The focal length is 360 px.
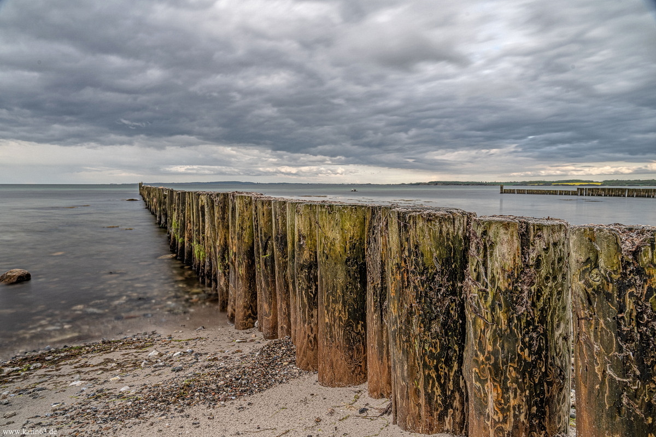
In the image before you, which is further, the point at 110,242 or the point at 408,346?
the point at 110,242

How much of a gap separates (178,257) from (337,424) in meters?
9.88

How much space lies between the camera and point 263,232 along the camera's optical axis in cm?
503

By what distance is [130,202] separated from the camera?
42.6 metres

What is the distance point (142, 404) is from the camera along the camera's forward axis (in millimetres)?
3398

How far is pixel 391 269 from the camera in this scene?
263 centimetres

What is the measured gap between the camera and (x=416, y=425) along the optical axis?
2568 millimetres

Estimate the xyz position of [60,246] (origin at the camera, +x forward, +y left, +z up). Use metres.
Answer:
(13.35, 9.80, -1.03)

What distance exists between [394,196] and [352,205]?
53.2 m

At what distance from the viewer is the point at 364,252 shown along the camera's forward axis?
10.7 feet

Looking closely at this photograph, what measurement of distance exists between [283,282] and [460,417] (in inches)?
102

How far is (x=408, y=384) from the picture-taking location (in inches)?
101

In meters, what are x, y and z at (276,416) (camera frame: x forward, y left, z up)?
(3.01, 0.43, -1.64)

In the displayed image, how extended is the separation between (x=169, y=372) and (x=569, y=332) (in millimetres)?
3950

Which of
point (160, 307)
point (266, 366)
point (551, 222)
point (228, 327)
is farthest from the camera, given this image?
point (160, 307)

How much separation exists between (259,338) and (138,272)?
241 inches

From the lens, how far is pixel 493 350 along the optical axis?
215cm

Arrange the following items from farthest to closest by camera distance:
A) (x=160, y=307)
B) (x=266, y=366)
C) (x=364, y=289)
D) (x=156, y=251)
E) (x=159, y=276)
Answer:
(x=156, y=251)
(x=159, y=276)
(x=160, y=307)
(x=266, y=366)
(x=364, y=289)

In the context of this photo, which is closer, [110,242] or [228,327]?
[228,327]

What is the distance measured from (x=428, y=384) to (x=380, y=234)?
1134mm

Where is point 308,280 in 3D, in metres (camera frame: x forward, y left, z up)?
(3.80, 0.21, -0.65)

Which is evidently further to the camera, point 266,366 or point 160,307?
point 160,307

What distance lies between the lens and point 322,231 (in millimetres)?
3375
